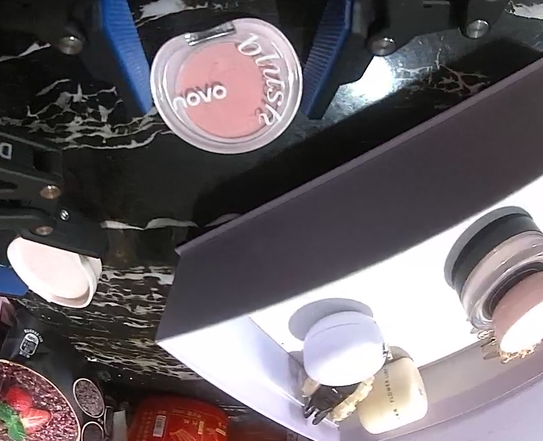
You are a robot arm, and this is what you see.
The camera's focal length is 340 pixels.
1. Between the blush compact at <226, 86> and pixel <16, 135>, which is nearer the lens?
pixel <16, 135>
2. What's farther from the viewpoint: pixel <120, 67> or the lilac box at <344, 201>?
lilac box at <344, 201>
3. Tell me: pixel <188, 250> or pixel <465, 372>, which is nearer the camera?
pixel <188, 250>
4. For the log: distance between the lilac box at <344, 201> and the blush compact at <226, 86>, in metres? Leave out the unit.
0.061
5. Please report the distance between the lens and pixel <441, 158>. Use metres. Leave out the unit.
0.111
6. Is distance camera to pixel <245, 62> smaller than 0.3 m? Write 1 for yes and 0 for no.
1
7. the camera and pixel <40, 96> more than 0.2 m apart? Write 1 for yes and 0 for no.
0
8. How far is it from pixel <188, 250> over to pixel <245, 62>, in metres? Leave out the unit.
0.098
